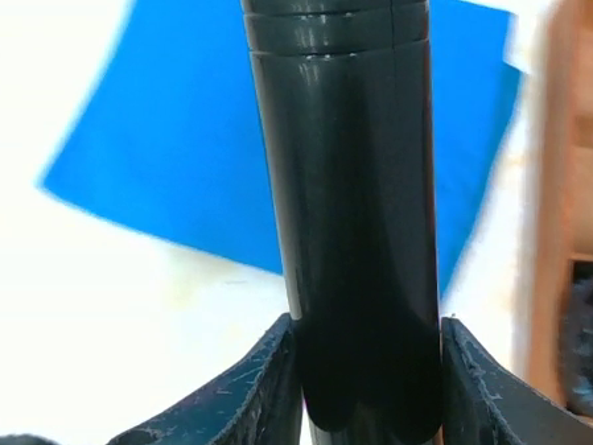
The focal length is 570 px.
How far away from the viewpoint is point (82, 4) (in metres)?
0.416

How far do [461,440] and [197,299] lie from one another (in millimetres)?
275

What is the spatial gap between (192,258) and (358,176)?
272 millimetres

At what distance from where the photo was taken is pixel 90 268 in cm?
36.8

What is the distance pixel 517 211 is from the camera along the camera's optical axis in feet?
1.128

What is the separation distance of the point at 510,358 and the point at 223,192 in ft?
0.646

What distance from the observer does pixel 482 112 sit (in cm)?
33.6

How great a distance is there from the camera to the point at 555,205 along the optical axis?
12.00 inches

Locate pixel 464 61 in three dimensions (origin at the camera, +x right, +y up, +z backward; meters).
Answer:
(0.104, 0.100, -0.347)

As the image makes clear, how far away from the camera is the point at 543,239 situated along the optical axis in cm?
31.9

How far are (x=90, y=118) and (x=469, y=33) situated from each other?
23.9cm

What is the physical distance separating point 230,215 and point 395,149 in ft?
0.821

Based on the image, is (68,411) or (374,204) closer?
(374,204)

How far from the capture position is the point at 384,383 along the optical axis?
12.0 cm

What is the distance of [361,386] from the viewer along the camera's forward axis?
0.120 metres

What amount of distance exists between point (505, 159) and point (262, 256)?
0.165 m

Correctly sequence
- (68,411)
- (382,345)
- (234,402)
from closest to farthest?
(234,402) → (382,345) → (68,411)

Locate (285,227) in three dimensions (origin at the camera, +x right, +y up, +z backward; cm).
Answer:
(-0.2, -0.1, -11.4)

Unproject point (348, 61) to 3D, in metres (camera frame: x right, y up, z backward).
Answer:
(0.009, 0.026, -0.094)

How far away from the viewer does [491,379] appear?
0.308ft

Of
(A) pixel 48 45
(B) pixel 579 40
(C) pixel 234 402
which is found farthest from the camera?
(A) pixel 48 45

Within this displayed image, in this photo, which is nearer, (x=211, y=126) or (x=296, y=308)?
(x=296, y=308)

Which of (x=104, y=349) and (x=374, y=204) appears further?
(x=104, y=349)
